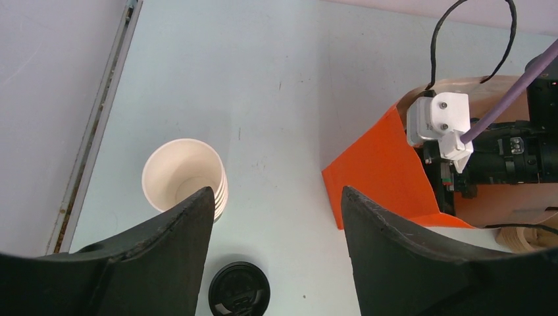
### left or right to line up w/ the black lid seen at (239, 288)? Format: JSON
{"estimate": "left"}

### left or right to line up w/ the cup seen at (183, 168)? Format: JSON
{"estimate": "left"}

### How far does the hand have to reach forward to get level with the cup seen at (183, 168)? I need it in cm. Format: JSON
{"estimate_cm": 14.8}

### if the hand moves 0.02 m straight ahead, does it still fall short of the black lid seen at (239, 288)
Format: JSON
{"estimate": true}

